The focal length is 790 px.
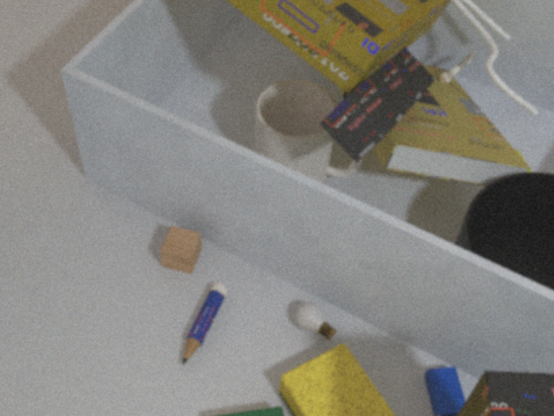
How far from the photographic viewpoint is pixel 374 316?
0.80 m

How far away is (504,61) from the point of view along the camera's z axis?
99.0 cm

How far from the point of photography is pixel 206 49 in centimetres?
102.9

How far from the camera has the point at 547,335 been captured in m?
0.68

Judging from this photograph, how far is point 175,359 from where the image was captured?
0.78m

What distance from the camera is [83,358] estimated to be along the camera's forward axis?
2.532 feet

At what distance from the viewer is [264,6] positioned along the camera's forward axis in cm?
72.2

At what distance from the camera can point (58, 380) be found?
757 mm

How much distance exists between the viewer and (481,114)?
0.91 meters
